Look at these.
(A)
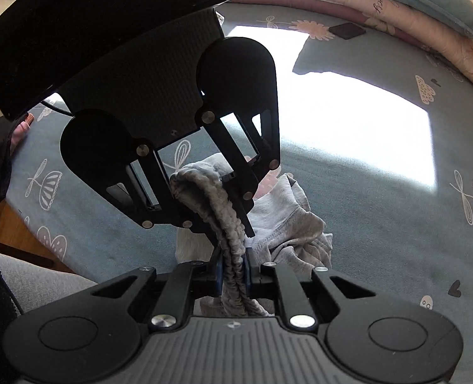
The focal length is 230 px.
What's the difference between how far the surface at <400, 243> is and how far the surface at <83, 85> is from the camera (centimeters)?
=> 22.2 cm
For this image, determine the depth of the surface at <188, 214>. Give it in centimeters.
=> 17.0 cm
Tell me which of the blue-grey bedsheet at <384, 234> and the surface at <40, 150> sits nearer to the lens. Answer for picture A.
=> The blue-grey bedsheet at <384, 234>
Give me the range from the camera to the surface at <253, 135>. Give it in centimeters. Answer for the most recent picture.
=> 15.2 cm
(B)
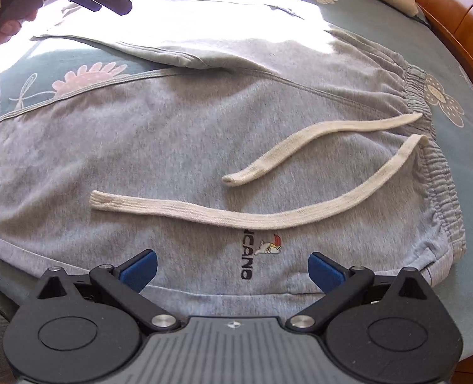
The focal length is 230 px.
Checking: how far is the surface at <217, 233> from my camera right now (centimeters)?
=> 17.7 cm
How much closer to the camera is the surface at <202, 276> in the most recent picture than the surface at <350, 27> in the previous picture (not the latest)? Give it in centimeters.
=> 43.9 cm
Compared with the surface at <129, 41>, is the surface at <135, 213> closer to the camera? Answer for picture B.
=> Yes
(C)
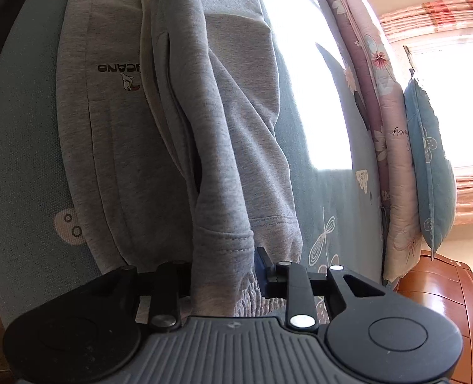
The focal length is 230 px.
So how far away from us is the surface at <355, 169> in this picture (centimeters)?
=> 54.3 cm
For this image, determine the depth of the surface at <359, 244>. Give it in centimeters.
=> 52.0 cm
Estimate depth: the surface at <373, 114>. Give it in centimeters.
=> 81.0 cm
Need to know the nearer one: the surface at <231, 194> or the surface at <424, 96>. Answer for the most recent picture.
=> The surface at <231, 194>
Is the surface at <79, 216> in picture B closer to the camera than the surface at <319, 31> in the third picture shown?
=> Yes
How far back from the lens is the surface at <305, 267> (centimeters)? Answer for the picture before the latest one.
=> 16.9 cm
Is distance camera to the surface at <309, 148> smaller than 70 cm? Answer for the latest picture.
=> Yes
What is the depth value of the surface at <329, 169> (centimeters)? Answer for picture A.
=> 38.8 cm
